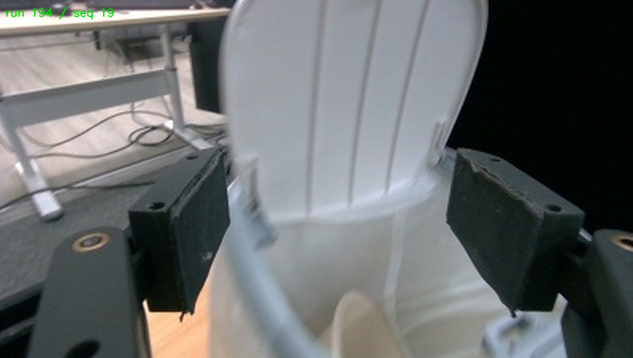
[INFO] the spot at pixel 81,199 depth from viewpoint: 1.5 m
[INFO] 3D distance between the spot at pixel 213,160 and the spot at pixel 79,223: 1.6 m
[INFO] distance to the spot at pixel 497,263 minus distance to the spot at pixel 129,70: -2.7 m
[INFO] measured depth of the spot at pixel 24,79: 2.4 m
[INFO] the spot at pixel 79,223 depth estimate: 1.4 m
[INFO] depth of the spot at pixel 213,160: 0.1 m
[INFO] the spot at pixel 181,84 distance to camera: 2.5 m
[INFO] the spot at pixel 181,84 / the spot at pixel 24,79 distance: 1.1 m
